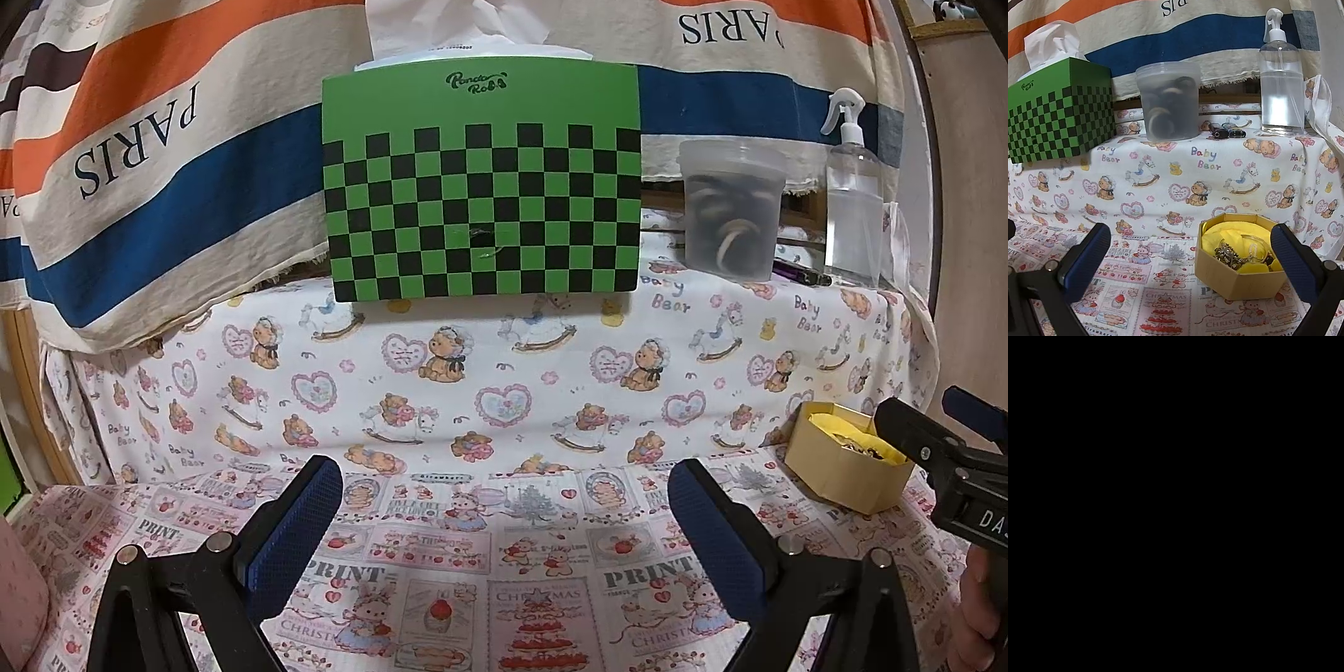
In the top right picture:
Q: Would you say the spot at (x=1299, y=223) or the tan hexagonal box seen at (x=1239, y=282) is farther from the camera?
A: spot at (x=1299, y=223)
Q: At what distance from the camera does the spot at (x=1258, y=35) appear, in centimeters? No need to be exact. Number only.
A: 24
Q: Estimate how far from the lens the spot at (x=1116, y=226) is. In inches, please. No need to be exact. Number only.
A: 11
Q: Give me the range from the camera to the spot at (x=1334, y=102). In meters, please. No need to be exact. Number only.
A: 0.23
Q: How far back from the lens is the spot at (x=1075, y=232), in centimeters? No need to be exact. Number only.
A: 29
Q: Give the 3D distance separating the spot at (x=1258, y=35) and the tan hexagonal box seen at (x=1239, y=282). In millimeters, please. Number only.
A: 346
